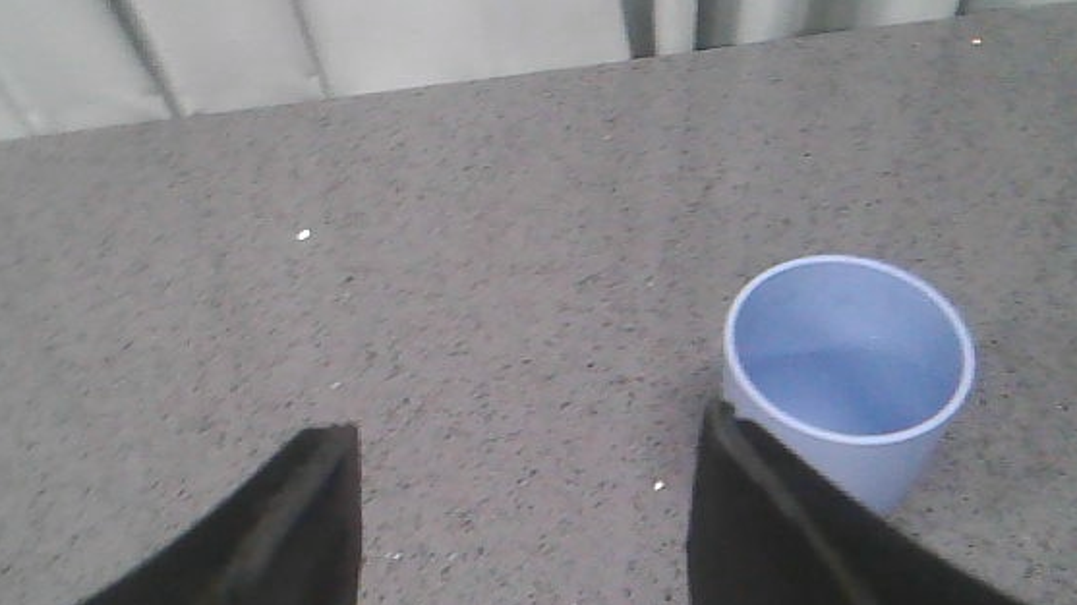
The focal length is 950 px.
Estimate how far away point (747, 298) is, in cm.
33.6
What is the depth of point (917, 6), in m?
0.613
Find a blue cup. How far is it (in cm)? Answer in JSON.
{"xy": [847, 374], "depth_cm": 38.1}
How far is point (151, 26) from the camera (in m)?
0.546
